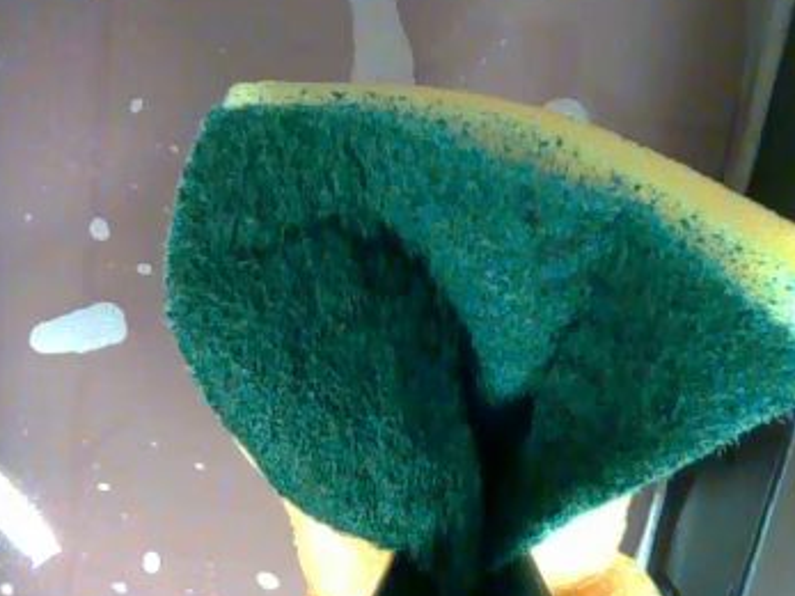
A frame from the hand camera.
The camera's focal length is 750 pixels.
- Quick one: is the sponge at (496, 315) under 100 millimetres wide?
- Yes
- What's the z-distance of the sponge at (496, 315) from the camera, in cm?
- It's roughly 8 centimetres from the lens.
